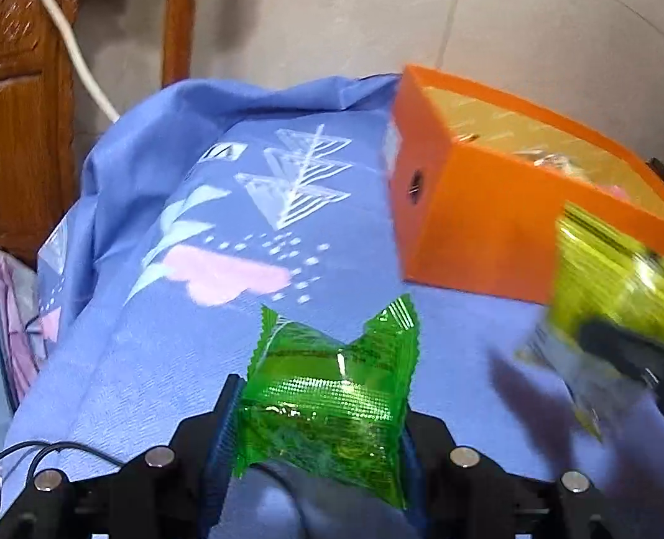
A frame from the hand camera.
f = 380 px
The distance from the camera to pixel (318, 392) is 9.0 centimeters.
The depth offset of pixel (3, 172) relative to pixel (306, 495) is 23.8 centimeters.
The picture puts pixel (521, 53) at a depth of 44.5 centimeters.
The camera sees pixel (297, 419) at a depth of 9.0 centimeters.
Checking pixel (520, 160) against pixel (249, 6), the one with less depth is pixel (520, 160).
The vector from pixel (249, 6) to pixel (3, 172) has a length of 43.3 centimeters.
